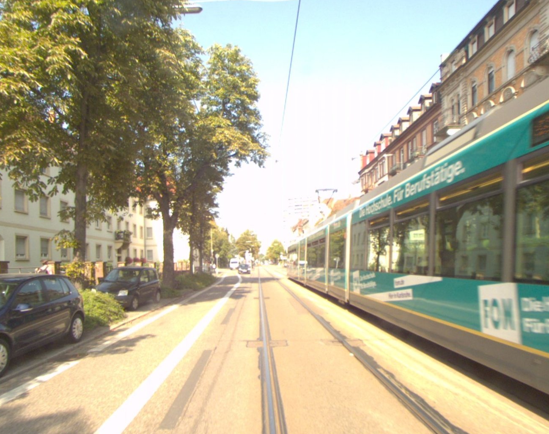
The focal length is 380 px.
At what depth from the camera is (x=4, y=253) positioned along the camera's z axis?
70.1 ft

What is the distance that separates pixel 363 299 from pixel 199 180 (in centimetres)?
1471

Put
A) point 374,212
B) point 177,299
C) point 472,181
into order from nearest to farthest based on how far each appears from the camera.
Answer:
1. point 472,181
2. point 374,212
3. point 177,299

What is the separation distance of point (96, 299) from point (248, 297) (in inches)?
309

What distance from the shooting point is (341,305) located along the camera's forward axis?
12.3 metres

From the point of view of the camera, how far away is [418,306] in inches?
244

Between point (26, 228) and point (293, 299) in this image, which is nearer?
point (293, 299)

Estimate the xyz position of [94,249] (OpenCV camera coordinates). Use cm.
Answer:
(-1635, 299, 3361)

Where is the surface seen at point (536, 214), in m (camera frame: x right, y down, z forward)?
(4.76, 0.00, 7.46)

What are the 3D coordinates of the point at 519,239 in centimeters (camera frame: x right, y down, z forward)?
(463, 48, 770)

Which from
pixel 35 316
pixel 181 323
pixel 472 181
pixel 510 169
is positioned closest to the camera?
pixel 510 169

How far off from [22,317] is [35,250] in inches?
876

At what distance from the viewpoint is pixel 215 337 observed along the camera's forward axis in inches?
325

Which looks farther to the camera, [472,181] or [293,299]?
[293,299]

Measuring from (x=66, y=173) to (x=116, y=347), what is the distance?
203 inches

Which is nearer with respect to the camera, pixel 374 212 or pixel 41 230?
pixel 374 212

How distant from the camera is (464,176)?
510cm

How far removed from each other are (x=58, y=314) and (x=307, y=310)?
7.82 meters

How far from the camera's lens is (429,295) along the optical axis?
5808mm

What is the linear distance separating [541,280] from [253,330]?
6.41 meters

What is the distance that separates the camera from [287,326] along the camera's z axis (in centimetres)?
958

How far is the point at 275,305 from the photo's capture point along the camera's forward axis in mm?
13946

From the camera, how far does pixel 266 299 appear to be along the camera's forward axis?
626 inches
